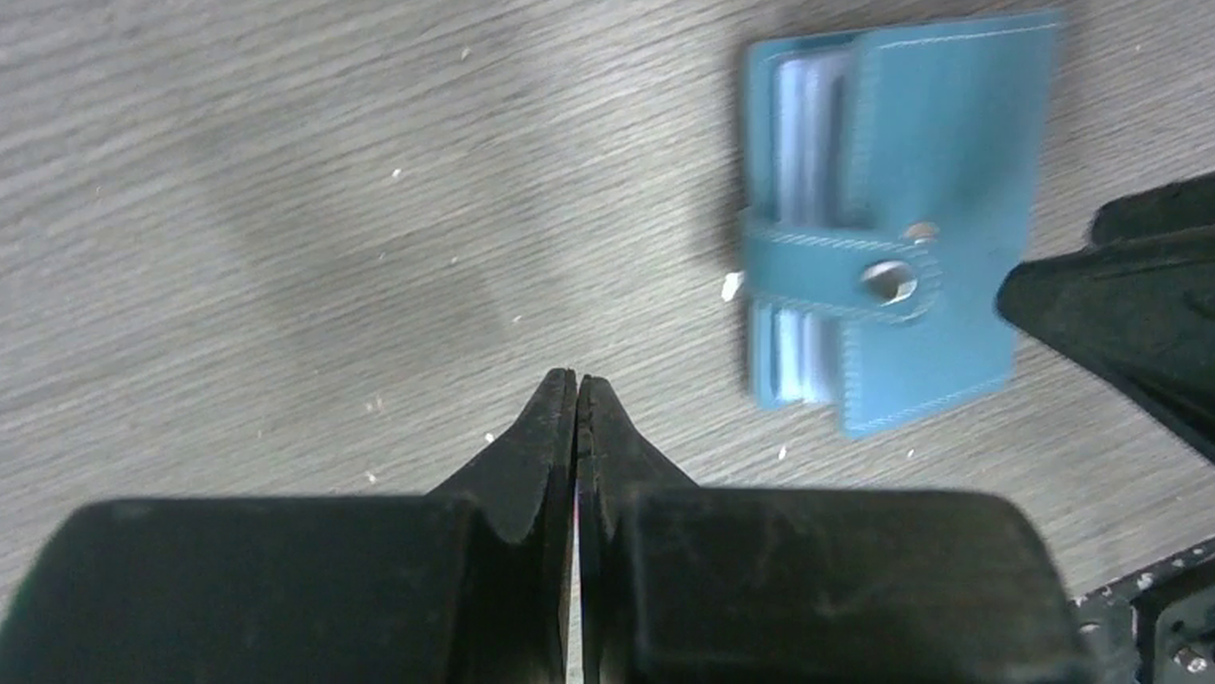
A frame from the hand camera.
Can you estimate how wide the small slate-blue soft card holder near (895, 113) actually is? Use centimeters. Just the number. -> 7.5
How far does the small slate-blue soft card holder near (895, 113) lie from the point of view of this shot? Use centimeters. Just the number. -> 15.6
